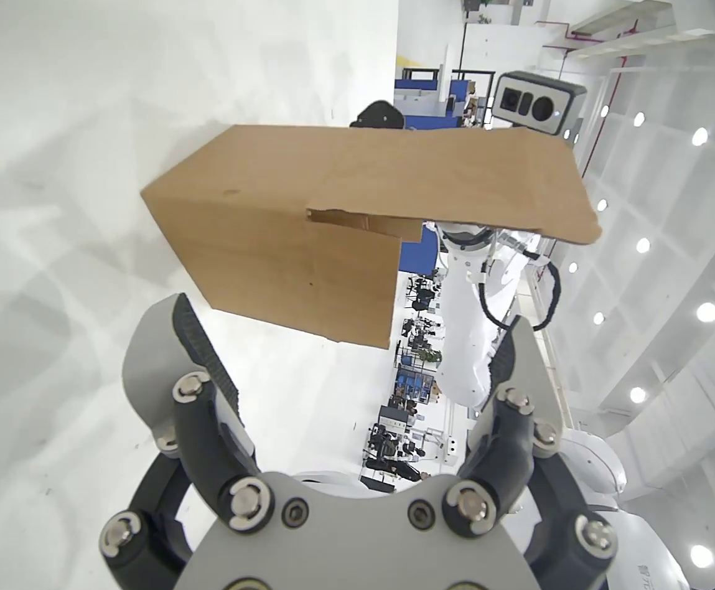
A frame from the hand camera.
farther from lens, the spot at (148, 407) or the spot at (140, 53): the spot at (140, 53)
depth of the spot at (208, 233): 5.3in
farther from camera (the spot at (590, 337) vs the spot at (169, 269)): the spot at (590, 337)
